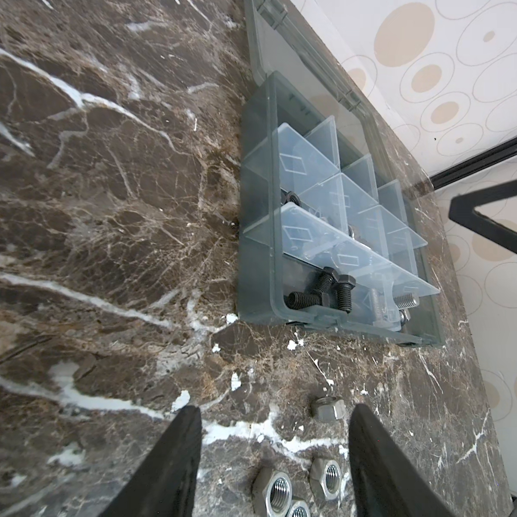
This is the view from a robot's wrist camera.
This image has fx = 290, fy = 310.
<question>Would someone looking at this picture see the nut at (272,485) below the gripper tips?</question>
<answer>Yes.</answer>
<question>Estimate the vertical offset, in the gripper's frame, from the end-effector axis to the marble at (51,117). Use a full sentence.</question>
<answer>The vertical component of the marble at (51,117)'s offset from the gripper axis, in the wrist image, is 8 centimeters up.</answer>
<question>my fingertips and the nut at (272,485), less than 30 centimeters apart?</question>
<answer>Yes</answer>
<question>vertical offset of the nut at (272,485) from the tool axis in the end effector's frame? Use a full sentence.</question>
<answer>The TCP, moving up or down in the gripper's own frame to center on the nut at (272,485), needs to go 12 centimeters down.</answer>
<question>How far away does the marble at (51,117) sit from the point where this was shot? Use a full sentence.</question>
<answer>The range from the camera to the marble at (51,117) is 16 centimeters.</answer>
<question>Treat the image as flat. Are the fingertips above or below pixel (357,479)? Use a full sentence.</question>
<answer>In the image, the fingertips are above pixel (357,479).</answer>
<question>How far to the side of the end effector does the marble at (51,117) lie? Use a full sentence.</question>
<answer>The side offset from the fingertips to the marble at (51,117) works out to 12 centimeters left.</answer>
